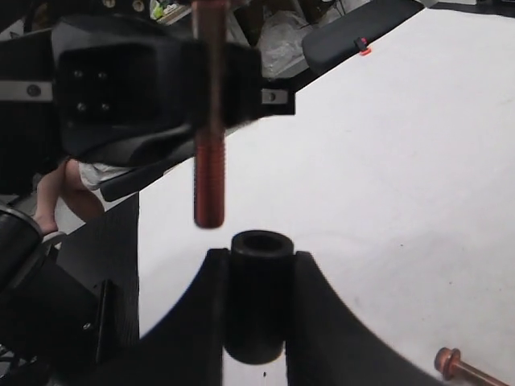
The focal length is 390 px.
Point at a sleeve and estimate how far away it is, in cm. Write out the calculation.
Pixel: (259, 305)
Edge pixels: (256, 364), (261, 230)
Apparent size = √((261 - 256)² + (364 - 230)²) = 134 px
True size ≈ 3.6 cm
Distance from the camera = focal length × true size / apparent size = 390 × 3.6 / 134 = 10.5 cm
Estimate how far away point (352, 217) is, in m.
0.377
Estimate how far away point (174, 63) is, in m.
0.109
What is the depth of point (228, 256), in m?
0.117
